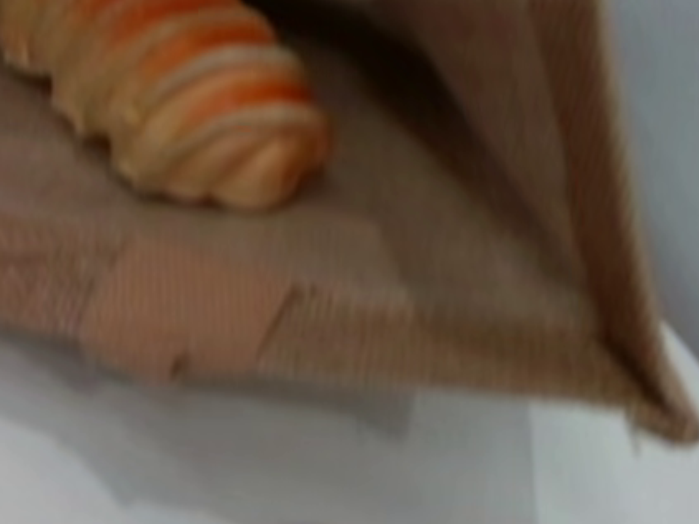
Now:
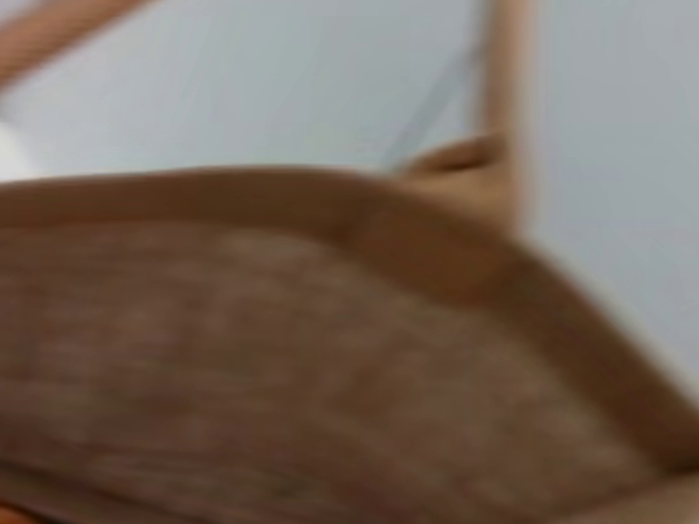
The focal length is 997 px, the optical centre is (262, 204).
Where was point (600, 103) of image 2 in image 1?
out of view
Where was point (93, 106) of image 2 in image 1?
out of view
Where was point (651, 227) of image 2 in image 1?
out of view
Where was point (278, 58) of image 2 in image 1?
out of view
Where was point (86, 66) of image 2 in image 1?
out of view
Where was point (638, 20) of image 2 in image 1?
out of view
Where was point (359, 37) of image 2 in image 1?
out of view
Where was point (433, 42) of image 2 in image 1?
out of view
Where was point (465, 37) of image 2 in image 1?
out of view
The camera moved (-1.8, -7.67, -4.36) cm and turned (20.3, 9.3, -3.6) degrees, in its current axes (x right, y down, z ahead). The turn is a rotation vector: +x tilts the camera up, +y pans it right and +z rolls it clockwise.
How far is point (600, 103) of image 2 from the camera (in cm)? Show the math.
Same point in image 1: out of view, so can't triangulate
Depth by eye: about 46.7 cm
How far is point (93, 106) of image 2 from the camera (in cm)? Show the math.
Same point in image 1: out of view, so can't triangulate
Depth by eye: about 77.1 cm
